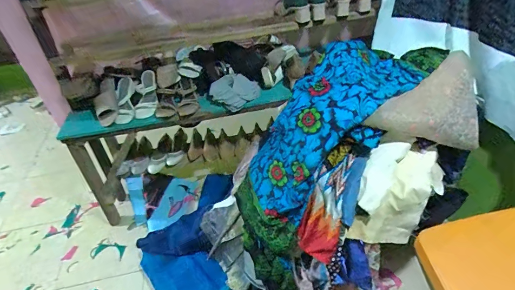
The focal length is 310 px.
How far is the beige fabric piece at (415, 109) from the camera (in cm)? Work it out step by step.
Edges: (364, 121), (477, 121)
Real span: about 31.6 cm
Span in the image = 477 - 364 = 113 px
Depth = focal length * real span / span in the image = 310 * 31.6 / 113 = 86.7 cm
